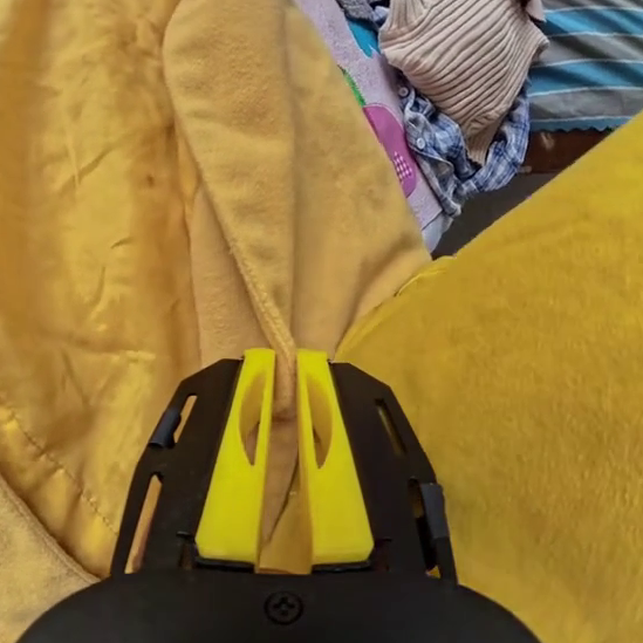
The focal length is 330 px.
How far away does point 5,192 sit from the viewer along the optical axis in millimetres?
91

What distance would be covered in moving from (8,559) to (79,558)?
34 mm

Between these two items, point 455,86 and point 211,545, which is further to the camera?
point 455,86

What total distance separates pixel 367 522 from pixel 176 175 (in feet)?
0.56

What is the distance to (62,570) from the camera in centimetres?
8.7

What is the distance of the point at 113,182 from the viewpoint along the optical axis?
12.8 centimetres

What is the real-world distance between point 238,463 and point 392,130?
392mm

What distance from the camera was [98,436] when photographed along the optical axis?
0.12 meters

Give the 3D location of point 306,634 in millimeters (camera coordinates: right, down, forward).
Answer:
(0, 50, 38)

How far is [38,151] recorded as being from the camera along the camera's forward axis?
10.2 cm

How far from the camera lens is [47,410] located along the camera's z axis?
0.332 ft

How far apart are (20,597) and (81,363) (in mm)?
116

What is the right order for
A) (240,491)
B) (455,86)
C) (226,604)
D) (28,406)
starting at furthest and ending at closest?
(455,86)
(28,406)
(240,491)
(226,604)

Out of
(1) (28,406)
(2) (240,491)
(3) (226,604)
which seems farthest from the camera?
(1) (28,406)

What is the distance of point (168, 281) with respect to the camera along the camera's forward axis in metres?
0.15

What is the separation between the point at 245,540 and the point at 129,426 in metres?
0.10

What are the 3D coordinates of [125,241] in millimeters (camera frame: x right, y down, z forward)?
(-88, -39, 133)

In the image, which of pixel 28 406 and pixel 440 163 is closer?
pixel 28 406

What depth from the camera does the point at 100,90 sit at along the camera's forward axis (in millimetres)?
118

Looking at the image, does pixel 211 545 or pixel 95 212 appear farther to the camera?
pixel 95 212

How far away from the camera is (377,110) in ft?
1.08

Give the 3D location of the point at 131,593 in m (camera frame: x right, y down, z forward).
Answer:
(-0.031, 0.047, 0.038)

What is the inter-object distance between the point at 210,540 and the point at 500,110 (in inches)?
22.47
